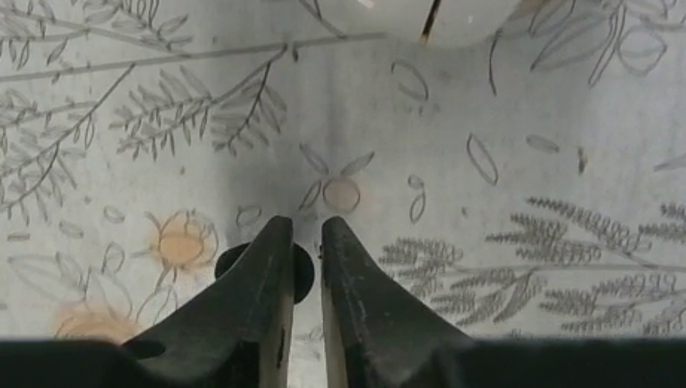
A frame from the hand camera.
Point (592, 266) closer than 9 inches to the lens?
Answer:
yes
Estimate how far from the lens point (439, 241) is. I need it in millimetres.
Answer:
161
